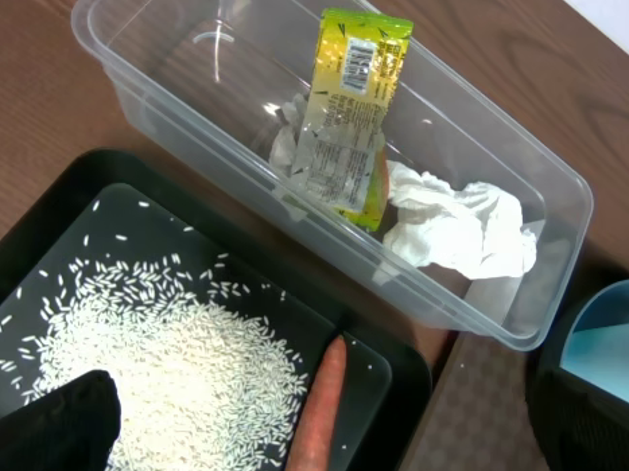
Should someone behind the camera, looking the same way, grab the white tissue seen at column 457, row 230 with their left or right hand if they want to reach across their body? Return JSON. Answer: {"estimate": "left"}
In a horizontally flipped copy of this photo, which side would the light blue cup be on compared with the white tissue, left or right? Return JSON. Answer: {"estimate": "left"}
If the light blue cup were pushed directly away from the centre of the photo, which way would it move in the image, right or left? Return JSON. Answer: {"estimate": "right"}
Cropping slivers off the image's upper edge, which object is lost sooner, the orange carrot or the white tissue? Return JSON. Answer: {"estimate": "the white tissue"}
